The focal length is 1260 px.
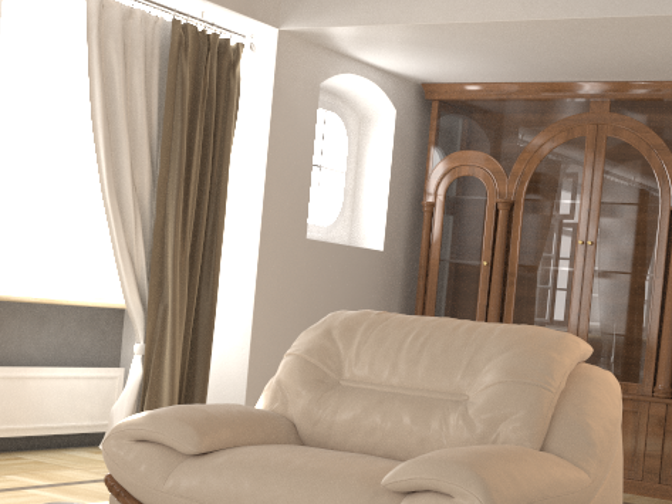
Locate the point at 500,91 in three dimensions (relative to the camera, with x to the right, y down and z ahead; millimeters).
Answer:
(982, -952, 7522)

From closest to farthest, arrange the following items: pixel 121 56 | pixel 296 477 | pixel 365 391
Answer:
pixel 296 477 < pixel 365 391 < pixel 121 56

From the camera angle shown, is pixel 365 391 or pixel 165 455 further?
pixel 365 391

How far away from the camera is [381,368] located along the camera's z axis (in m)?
3.93

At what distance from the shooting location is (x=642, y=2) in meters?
5.58

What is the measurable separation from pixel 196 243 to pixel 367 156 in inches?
66.9

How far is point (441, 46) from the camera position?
669 cm

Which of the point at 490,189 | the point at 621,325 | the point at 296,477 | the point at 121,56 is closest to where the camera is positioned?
the point at 296,477

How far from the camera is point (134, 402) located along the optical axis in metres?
6.17

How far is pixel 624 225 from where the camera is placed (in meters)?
7.05

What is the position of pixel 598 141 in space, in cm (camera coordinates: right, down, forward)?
(150, -63, 718)

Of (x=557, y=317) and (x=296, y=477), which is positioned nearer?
(x=296, y=477)

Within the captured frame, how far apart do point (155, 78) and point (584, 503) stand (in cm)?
350

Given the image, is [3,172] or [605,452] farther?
[3,172]

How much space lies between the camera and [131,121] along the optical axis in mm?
6144

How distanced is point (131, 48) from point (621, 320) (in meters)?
3.03

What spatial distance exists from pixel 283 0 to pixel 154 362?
6.60 feet

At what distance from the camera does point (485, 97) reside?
758 centimetres

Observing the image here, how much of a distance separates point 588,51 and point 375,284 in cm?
200

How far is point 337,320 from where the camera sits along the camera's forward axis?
4.18 metres

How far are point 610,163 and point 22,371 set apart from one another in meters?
3.39

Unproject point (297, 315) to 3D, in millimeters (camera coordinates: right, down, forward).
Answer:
(-209, 354, 6980)

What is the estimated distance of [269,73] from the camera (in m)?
6.72
